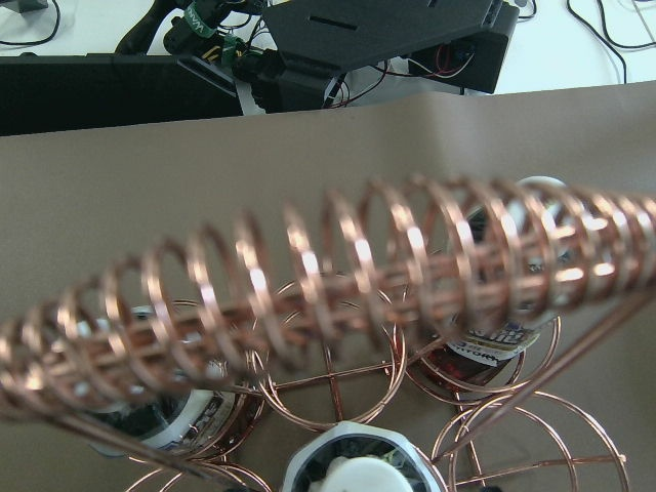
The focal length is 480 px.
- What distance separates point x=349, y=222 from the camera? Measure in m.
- Around 0.065 m.
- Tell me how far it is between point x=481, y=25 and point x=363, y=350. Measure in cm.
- About 34.4 cm.
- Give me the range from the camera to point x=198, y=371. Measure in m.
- Approximately 0.069 m.
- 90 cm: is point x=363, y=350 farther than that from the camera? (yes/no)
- no
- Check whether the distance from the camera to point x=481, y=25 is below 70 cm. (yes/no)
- yes
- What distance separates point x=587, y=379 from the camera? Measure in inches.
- Depth: 14.2 in.
